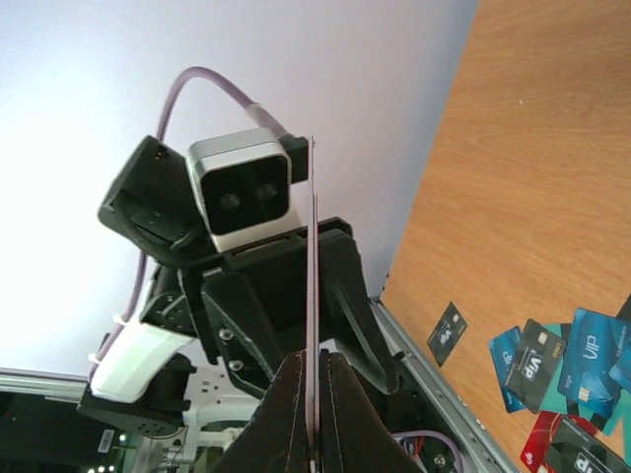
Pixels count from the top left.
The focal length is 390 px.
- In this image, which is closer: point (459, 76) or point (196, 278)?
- point (196, 278)
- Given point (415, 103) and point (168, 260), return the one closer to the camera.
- point (168, 260)
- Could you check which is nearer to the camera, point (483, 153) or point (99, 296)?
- point (483, 153)
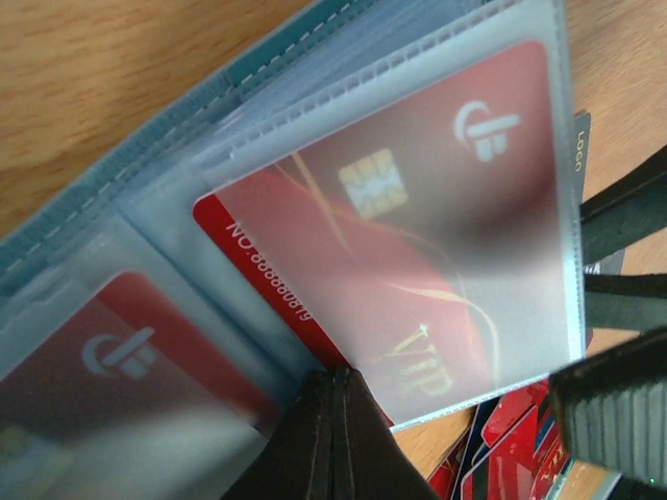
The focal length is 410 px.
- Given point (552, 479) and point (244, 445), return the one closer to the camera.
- point (244, 445)
